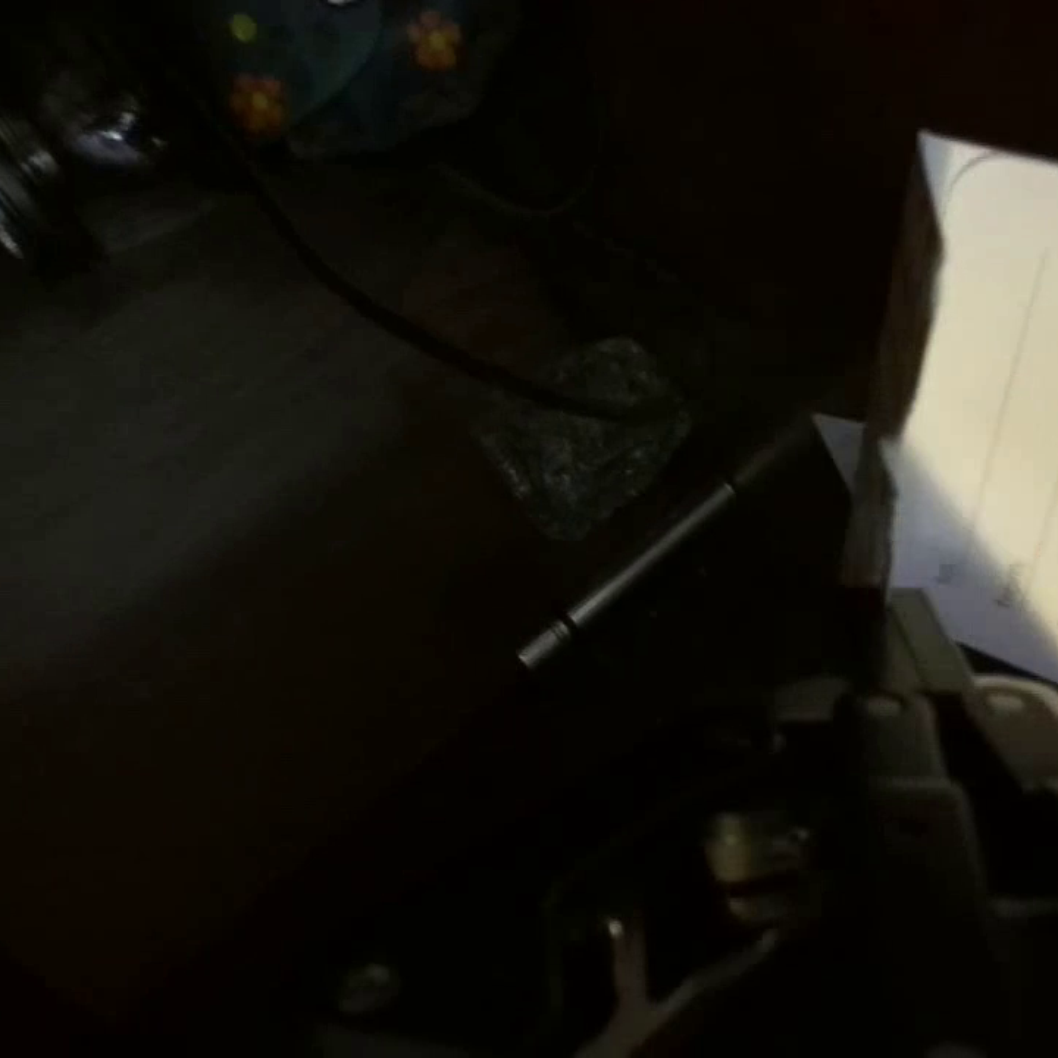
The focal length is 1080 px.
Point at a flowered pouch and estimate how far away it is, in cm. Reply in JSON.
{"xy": [363, 71], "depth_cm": 29.2}
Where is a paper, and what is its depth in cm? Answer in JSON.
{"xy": [1049, 472], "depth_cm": 16.2}
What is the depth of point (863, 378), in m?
0.315
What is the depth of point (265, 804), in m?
0.465
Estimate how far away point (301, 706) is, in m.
0.466
